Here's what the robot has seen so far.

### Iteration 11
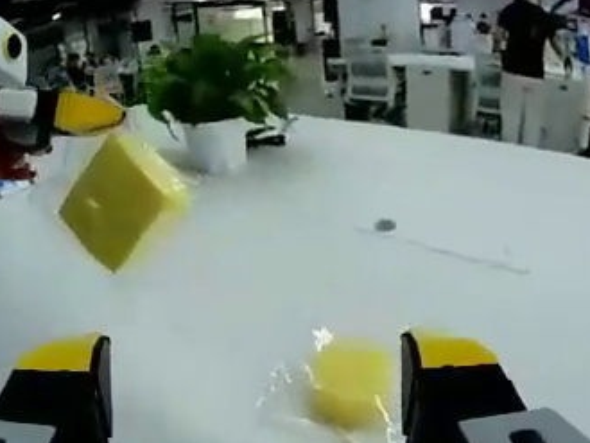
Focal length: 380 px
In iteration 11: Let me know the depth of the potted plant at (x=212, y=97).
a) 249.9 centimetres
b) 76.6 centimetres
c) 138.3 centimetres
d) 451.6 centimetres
b)

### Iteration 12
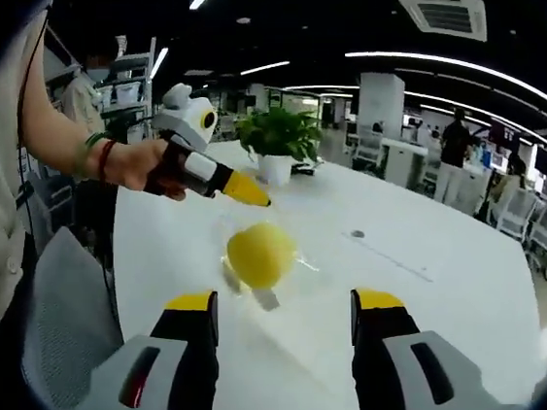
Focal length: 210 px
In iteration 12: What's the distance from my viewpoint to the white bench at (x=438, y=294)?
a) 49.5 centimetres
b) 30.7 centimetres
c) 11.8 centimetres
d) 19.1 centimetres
b)

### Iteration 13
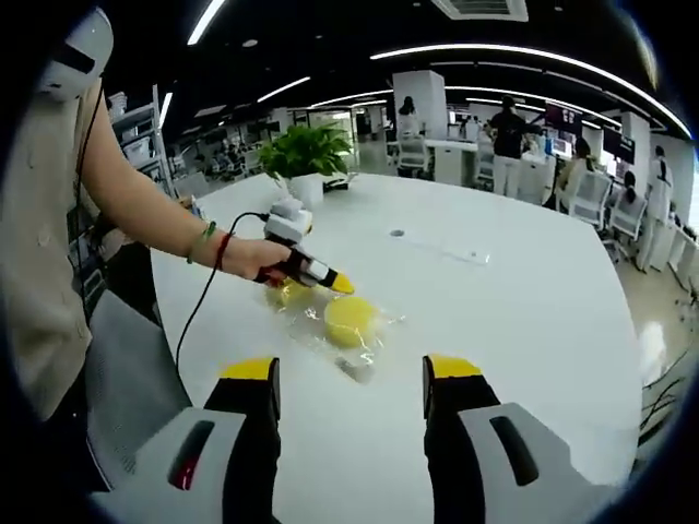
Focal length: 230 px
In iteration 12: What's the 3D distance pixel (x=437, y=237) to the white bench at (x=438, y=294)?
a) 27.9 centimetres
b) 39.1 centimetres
a)
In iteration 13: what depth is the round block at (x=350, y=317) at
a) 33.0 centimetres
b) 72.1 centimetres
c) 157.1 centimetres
a)
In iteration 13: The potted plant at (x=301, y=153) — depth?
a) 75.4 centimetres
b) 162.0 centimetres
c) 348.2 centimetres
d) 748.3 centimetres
a)
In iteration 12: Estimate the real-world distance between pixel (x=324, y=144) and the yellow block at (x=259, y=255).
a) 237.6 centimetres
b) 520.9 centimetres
b)
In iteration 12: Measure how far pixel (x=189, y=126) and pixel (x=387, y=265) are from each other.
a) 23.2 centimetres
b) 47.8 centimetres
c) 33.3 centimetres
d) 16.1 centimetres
b)
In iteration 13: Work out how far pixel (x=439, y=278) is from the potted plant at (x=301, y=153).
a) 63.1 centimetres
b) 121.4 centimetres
a)
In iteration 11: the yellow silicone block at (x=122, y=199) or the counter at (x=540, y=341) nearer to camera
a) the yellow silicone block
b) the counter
a)
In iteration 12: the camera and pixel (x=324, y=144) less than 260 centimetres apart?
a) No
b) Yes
a)
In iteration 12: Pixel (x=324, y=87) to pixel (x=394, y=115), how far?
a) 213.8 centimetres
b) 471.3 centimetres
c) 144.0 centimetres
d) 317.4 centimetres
a)
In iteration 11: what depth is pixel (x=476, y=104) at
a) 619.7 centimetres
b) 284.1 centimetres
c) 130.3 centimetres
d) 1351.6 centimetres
b)
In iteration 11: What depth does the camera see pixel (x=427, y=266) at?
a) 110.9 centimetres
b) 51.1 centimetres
b)
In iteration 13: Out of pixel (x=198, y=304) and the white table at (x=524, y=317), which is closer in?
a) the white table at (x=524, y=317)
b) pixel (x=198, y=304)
a)
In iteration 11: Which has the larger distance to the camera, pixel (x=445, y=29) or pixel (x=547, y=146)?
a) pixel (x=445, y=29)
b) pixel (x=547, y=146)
a)
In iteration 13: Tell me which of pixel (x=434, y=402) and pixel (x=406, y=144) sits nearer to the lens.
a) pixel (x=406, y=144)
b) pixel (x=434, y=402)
b)
